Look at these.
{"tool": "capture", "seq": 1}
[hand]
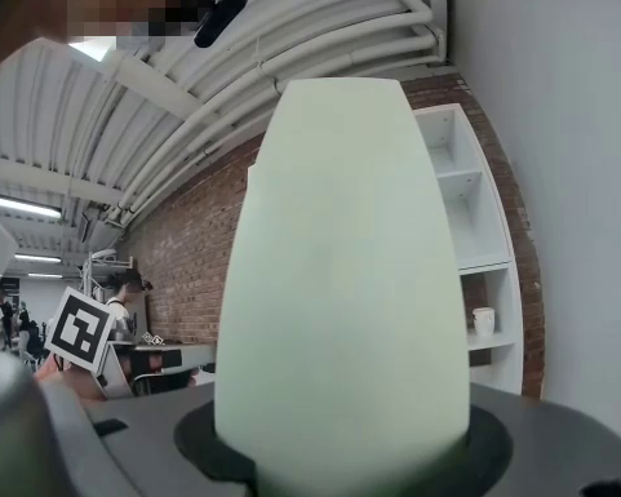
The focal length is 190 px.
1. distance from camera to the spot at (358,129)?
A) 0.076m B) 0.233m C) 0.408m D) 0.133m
A) 0.076m
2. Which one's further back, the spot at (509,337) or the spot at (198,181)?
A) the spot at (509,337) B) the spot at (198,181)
B) the spot at (198,181)
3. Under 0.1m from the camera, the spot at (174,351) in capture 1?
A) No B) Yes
A) No
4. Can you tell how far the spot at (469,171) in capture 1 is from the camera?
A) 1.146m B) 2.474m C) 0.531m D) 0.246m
C) 0.531m
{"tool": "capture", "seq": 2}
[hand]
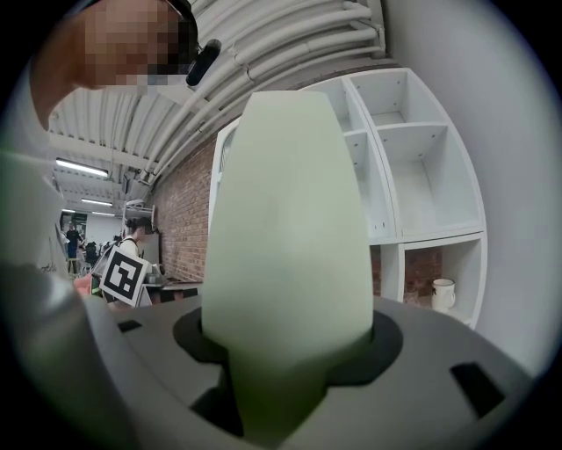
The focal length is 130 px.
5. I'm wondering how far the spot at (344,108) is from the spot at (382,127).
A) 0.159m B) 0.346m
B) 0.346m
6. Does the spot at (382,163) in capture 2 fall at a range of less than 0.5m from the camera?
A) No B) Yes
B) Yes
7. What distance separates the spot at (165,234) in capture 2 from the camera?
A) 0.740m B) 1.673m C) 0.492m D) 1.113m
B) 1.673m
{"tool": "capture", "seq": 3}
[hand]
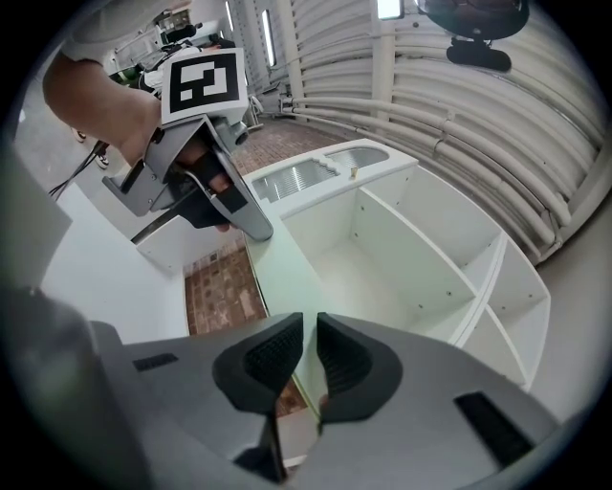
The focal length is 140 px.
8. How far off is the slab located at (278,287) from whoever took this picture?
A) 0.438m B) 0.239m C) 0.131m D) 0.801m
C) 0.131m
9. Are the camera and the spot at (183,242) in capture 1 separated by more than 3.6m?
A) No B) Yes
A) No
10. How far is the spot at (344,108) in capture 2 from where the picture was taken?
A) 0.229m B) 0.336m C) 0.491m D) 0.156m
C) 0.491m
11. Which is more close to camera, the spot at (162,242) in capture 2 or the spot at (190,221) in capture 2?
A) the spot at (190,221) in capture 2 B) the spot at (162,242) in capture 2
A) the spot at (190,221) in capture 2
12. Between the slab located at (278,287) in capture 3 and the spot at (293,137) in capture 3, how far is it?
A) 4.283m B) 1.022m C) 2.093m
C) 2.093m
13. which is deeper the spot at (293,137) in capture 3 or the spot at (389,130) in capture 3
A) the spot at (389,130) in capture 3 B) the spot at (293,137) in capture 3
B) the spot at (293,137) in capture 3
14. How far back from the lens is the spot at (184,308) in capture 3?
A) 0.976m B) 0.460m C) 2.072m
B) 0.460m
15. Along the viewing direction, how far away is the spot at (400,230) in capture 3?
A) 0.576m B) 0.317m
B) 0.317m
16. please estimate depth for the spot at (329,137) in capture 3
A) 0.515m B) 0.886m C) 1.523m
C) 1.523m
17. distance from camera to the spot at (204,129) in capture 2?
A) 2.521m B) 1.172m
B) 1.172m
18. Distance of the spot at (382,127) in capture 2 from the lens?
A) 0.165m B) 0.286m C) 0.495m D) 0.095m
B) 0.286m
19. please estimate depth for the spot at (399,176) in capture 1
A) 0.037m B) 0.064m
B) 0.064m
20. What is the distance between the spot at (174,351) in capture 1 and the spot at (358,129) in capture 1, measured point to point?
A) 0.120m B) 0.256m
B) 0.256m
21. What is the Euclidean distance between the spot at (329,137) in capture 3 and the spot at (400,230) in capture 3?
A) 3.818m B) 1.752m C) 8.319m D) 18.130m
B) 1.752m
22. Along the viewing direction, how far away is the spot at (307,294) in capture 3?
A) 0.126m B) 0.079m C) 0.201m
A) 0.126m
